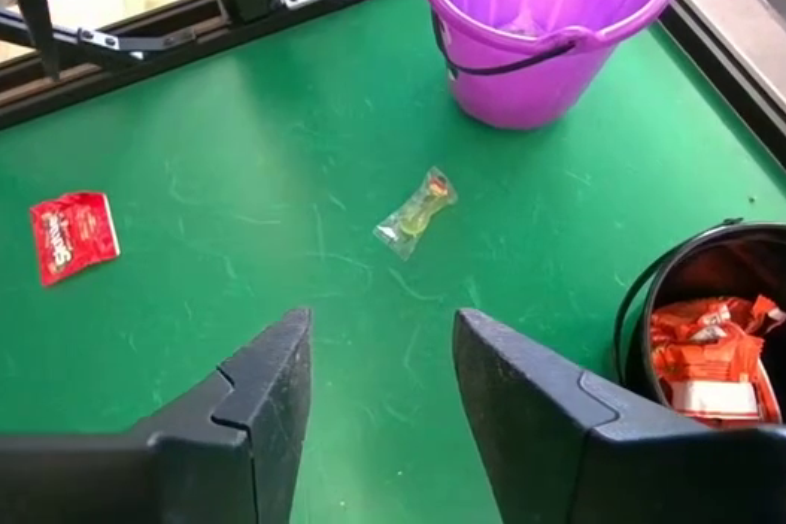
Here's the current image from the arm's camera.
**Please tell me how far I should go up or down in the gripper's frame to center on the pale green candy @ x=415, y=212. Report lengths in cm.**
down by 5.7

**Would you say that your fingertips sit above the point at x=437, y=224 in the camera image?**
no

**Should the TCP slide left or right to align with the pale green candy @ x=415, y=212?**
right

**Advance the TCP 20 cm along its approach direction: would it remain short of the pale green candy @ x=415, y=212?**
yes

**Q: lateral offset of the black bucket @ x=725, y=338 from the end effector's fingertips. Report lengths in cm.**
right by 20.9

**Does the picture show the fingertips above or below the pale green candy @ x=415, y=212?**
below

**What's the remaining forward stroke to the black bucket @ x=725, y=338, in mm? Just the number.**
149

